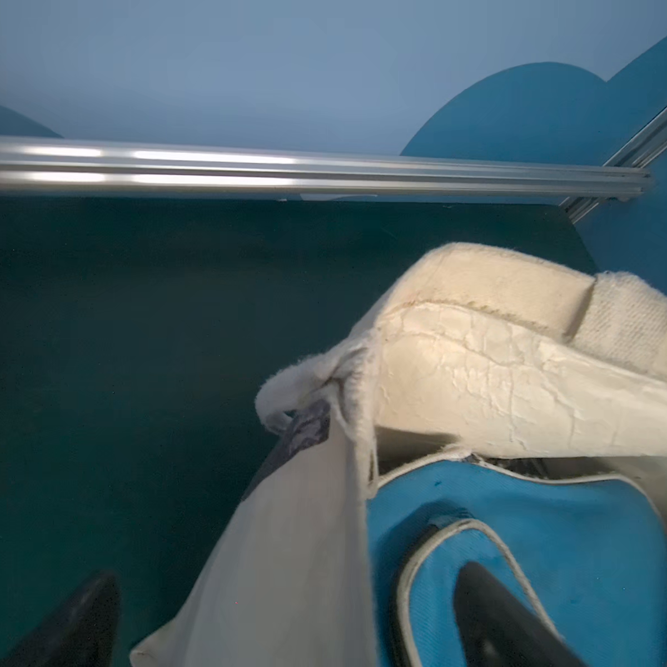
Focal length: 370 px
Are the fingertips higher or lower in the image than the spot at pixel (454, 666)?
Higher.
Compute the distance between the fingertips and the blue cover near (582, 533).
8.9 in.
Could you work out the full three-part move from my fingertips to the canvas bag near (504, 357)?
Right by 4.4 in; up by 0.0 in; forward by 4.1 in.
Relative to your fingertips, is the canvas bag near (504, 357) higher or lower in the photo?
Higher.
